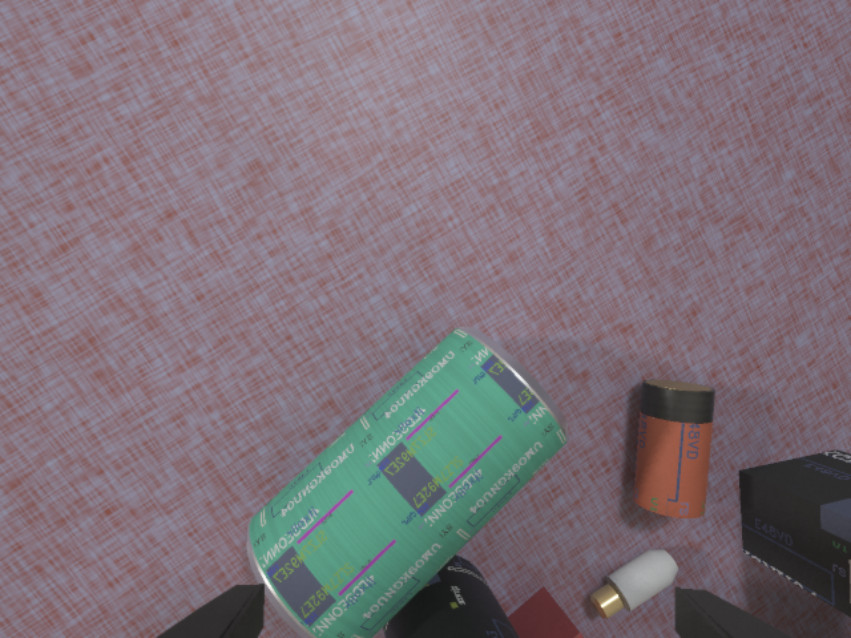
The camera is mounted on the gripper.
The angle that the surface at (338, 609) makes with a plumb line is 86 degrees.
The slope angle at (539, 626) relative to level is 90 degrees.
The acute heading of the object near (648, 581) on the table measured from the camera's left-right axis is 26 degrees.
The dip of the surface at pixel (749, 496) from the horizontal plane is 90 degrees.
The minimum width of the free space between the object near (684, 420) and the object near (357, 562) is 0.058 metres.
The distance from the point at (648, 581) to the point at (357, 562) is 0.166 metres.
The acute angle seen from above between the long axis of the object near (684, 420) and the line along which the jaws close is 87 degrees.
